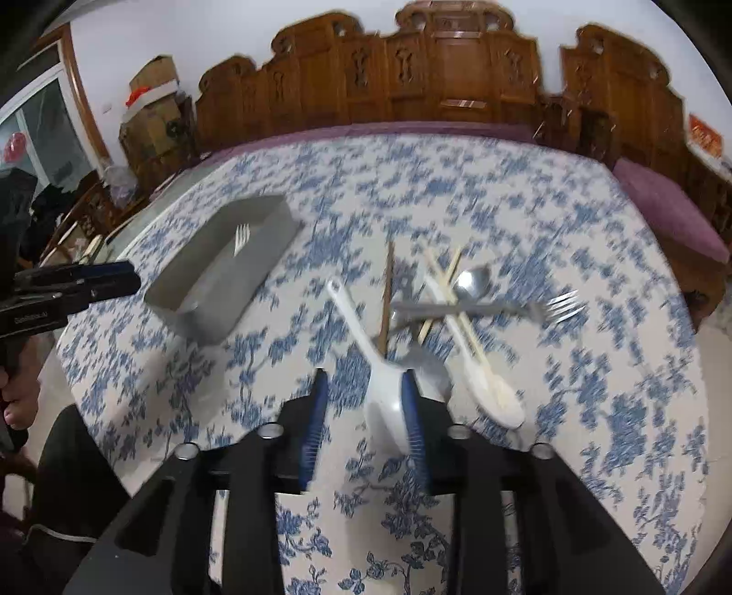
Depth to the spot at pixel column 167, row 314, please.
~23.7 centimetres
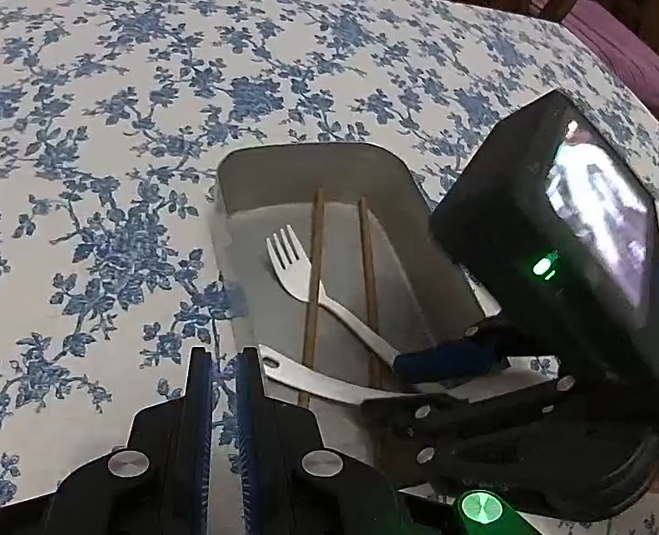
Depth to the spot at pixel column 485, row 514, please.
~7.3 centimetres
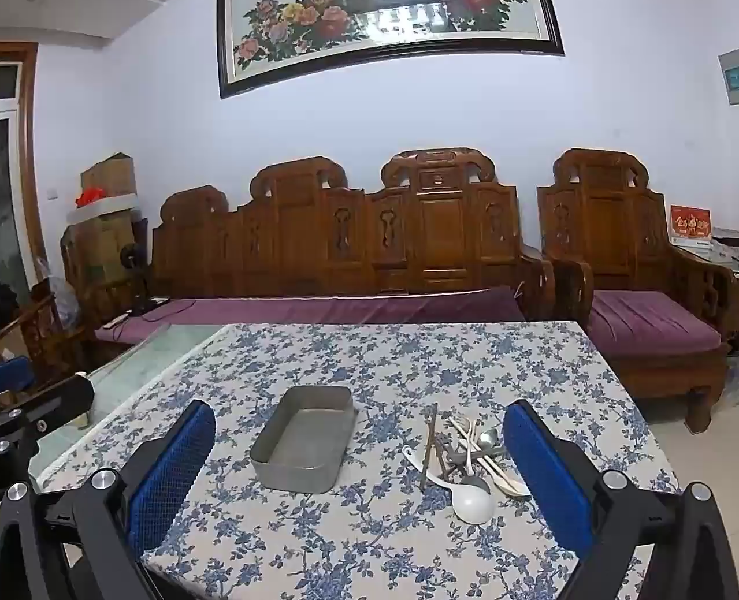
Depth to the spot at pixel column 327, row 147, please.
~164.2 centimetres
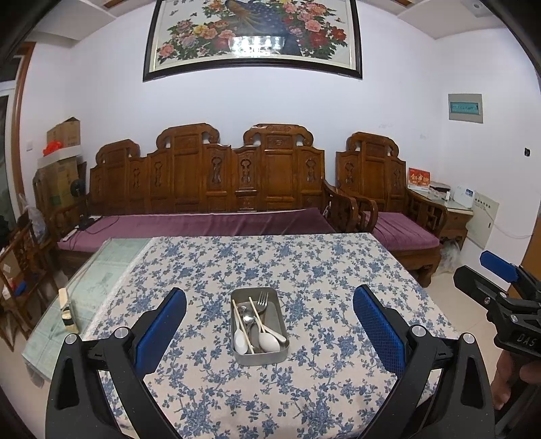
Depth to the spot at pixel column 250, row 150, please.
~146.1 centimetres
